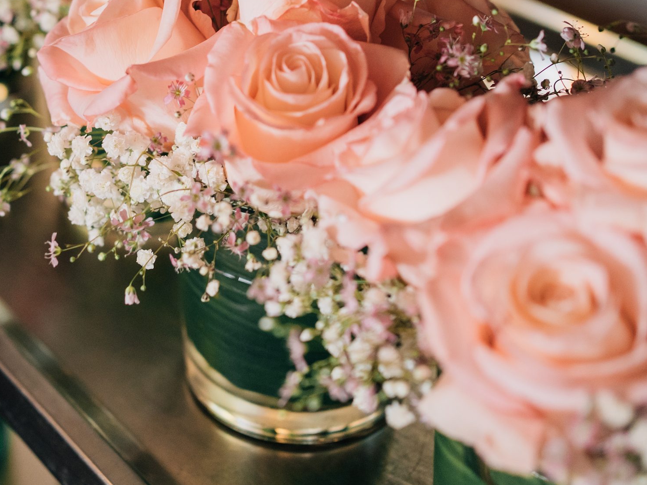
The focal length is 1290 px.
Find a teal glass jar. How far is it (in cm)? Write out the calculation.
Location: (252, 364)
Edge pixels: (181, 276), (320, 442)
Span in the image = √((320 - 181)² + (442 - 276)²) = 217 px
True span ≈ 8.8 cm
Depth = focal length × true span / span in the image = 1290 × 8.8 / 217 = 52.3 cm
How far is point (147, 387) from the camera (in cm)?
56.3
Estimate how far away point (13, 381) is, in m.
0.555
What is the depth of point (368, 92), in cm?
40.8
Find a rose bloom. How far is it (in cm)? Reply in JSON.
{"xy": [557, 328], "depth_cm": 35.4}
